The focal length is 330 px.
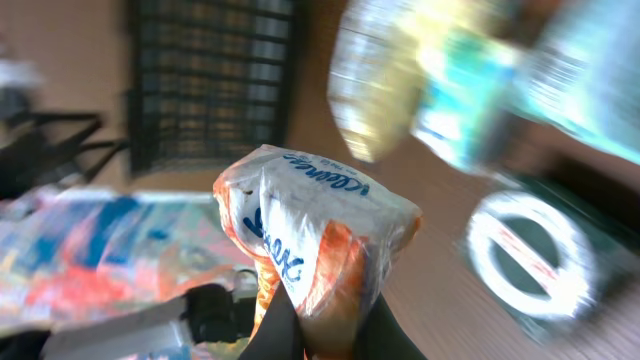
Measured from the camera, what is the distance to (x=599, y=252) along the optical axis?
125mm

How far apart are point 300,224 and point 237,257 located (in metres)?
1.166

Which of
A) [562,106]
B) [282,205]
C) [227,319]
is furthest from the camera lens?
[227,319]

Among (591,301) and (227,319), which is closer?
(591,301)

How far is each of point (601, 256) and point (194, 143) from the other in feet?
1.801

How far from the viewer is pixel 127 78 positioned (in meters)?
0.470

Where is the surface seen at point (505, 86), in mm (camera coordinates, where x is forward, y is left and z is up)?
(166, -97, 47)

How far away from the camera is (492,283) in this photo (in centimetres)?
16.7

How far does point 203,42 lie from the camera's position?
492mm

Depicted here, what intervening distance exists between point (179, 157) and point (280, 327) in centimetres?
55.3

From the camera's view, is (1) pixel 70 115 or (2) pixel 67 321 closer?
(1) pixel 70 115

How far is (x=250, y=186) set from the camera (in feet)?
0.307

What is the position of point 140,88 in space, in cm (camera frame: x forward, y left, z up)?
(48.3, 26.4, 13.5)

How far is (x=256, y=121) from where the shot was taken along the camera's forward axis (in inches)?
23.03

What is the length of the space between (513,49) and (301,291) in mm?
160

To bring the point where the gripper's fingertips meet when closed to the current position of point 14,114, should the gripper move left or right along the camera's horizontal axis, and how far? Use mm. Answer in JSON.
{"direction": "left", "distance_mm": 369}

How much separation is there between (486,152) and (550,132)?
0.109 feet

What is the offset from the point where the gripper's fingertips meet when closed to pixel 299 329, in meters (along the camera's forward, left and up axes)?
(-0.031, 0.003, 0.005)

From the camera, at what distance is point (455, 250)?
22.5 centimetres

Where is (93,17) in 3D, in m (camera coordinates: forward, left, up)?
(0.769, 0.535, 0.386)

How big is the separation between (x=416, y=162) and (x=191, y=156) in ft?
1.406

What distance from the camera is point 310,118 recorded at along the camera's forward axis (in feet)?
1.636

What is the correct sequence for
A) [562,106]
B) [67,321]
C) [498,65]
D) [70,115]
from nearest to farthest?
1. [562,106]
2. [498,65]
3. [70,115]
4. [67,321]

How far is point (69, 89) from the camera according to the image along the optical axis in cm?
81.3

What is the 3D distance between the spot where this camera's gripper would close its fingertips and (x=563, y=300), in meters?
0.114

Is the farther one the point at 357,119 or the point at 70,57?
the point at 70,57

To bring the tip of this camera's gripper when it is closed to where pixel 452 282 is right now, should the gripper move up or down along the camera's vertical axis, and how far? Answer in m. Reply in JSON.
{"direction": "down", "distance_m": 0.038}
